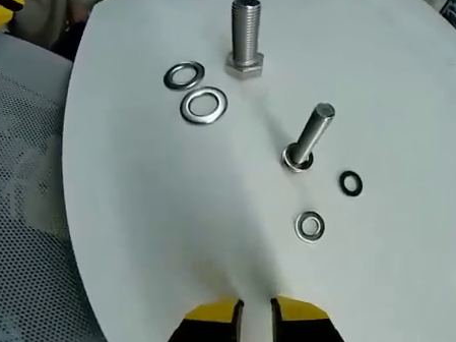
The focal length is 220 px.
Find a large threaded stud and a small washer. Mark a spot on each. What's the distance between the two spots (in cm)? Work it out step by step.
Large threaded stud: pixel (246, 34), depth ≈ 11.3 cm
Small washer: pixel (310, 226), depth ≈ 13.1 cm
Gap in the image plane ≈ 13.6 cm
Depth gap = 13.1 − 11.3 = 1.8 cm
Total distance = √(gap in the image plane² + depth gap²) = √(13.6² + 1.8²) = 13.7 cm
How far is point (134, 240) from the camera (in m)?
0.13
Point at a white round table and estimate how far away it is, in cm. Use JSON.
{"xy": [393, 82], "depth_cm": 16.2}
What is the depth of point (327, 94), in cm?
15.2
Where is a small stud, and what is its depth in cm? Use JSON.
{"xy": [310, 135], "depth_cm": 10.0}
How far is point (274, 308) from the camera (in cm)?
9.7
